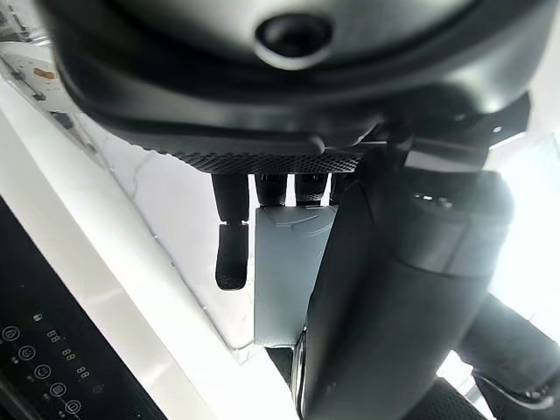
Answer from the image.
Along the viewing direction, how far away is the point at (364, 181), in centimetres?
6.3 cm
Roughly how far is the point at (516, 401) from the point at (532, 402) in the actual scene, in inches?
0.2 in
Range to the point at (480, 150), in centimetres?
5.2 cm
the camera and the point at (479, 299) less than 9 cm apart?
yes
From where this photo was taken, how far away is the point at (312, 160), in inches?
3.7 in
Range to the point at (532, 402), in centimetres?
8.8 cm
